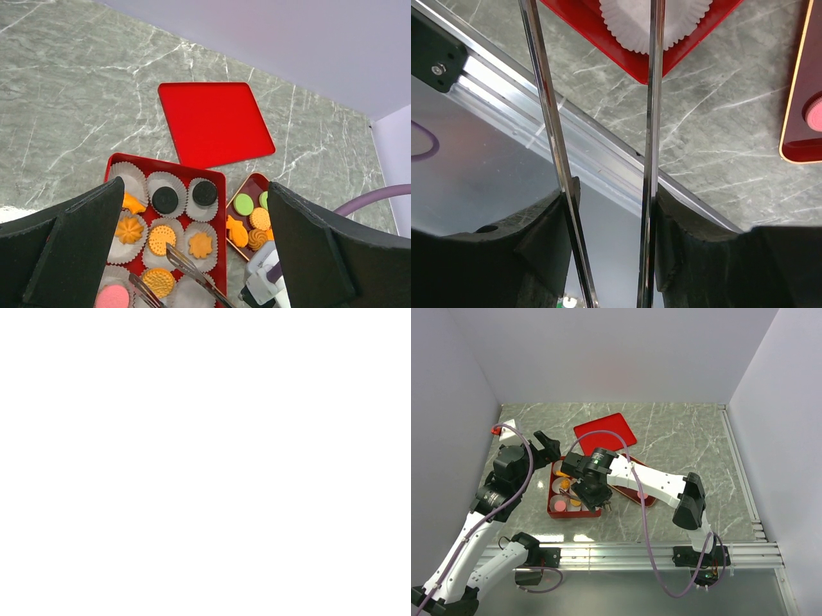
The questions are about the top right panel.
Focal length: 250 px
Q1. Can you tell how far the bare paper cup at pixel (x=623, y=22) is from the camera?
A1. about 21.6 cm

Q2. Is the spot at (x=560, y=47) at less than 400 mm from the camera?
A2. yes

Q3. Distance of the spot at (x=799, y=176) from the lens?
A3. about 32.4 cm

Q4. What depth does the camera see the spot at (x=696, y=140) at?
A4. about 30.4 cm

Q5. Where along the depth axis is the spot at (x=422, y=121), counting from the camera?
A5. about 32.6 cm

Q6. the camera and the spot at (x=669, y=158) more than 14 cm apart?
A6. yes

